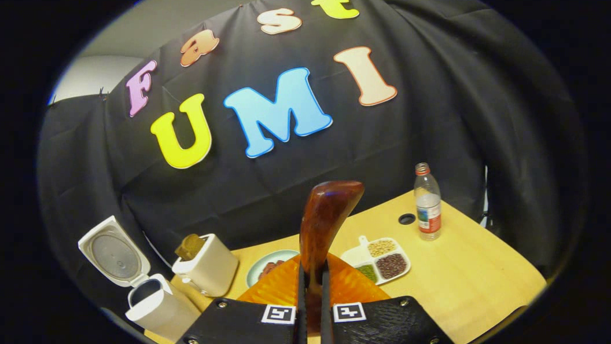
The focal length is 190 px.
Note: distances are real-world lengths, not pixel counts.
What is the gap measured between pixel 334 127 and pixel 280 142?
212mm

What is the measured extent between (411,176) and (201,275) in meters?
0.867

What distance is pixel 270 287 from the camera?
8.9 cm

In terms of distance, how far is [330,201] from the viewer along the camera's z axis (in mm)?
91

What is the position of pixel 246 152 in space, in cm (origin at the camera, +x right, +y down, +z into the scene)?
(-23.6, -9.0, 71.4)

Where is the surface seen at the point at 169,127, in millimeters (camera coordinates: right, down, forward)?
(-636, -239, 674)

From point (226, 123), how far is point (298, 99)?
1.003 feet

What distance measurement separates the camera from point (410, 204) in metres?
0.565

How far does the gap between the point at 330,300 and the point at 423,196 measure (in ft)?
1.169

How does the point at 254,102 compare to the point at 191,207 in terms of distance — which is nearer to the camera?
the point at 254,102

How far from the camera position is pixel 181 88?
0.640 meters

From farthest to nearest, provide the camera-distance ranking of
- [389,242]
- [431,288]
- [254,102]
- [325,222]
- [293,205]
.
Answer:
1. [293,205]
2. [254,102]
3. [389,242]
4. [431,288]
5. [325,222]

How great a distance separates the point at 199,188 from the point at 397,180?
0.866 m

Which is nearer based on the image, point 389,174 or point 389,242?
point 389,242

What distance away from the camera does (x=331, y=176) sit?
723mm

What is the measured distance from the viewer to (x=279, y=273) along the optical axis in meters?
0.107

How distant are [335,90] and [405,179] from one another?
49.3cm

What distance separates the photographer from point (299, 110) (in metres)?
0.666

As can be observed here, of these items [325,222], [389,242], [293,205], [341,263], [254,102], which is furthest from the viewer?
[293,205]

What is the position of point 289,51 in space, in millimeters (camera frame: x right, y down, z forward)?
(-71, -554, 604)

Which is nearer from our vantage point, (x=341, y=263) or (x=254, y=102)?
(x=341, y=263)

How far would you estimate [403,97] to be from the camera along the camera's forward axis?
1.999ft

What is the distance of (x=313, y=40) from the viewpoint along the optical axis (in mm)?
584
